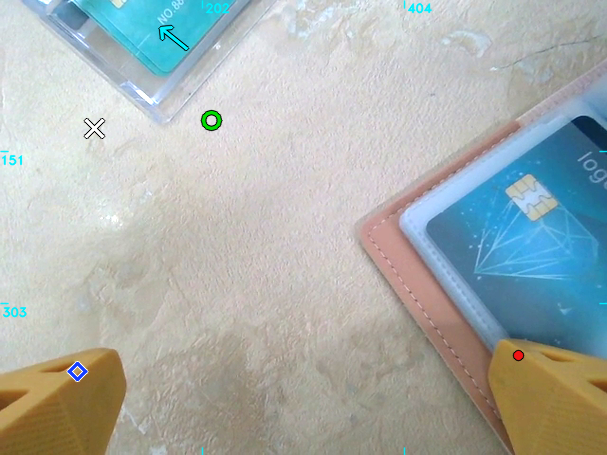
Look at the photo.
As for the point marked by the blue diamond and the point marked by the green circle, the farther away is the point marked by the green circle.
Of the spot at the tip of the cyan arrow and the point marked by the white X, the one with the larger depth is the point marked by the white X.
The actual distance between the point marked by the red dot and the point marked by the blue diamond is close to 3.8 inches.
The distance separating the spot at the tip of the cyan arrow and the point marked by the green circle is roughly 1.4 inches.
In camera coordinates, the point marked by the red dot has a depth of 3.2 inches.
